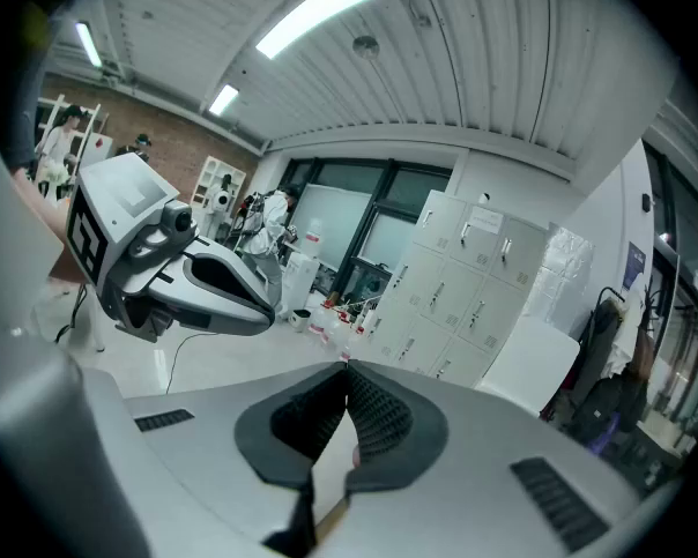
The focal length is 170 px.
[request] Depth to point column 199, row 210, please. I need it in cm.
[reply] Point column 199, row 210 sits about 315.3 centimetres away.
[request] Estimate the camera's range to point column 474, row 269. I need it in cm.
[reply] It's roughly 103.8 centimetres from the lens.
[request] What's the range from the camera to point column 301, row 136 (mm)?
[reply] The depth is 2928 millimetres.
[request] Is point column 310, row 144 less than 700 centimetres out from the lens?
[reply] Yes.
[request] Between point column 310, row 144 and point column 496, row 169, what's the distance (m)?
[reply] About 3.145 metres apart.
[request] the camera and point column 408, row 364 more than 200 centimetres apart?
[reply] No.
